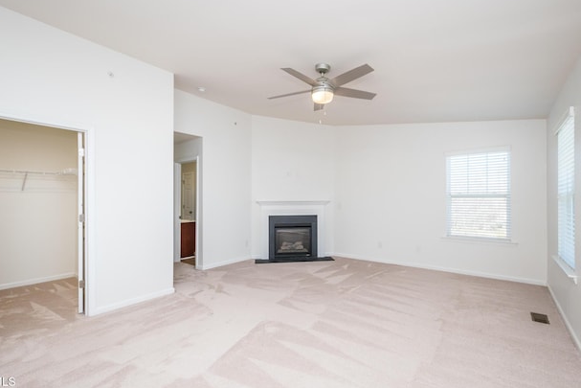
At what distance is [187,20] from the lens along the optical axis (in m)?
2.64

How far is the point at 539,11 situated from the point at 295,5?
1768 millimetres

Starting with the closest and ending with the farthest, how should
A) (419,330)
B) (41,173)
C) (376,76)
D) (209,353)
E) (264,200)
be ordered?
(209,353) < (419,330) < (376,76) < (41,173) < (264,200)

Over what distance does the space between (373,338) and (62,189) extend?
4970mm

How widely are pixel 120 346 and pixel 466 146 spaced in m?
5.61

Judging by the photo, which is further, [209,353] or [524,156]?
[524,156]

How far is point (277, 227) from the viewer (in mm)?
6081

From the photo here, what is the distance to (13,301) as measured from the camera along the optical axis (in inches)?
142

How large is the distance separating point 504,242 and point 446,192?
119 cm

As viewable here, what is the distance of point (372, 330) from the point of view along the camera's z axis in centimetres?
288

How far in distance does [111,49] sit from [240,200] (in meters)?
3.24

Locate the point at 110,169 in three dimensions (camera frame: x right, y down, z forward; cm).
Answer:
(-203, -28, 338)

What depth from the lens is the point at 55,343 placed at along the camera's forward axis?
2.59 m

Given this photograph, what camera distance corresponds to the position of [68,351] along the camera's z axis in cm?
246

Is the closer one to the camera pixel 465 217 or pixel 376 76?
pixel 376 76

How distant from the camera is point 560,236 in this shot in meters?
3.68

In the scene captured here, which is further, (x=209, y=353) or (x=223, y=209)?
(x=223, y=209)

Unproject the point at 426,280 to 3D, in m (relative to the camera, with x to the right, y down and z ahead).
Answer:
(2.14, 1.35, 4.71)

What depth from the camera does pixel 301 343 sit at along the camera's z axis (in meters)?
2.61

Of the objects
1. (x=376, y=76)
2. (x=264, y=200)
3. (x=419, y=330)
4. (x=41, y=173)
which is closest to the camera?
(x=419, y=330)

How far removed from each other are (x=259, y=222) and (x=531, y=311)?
4.39 metres

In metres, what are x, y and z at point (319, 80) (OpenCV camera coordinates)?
(0.30, -1.17, 3.11)

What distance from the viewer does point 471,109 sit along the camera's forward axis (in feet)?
14.6
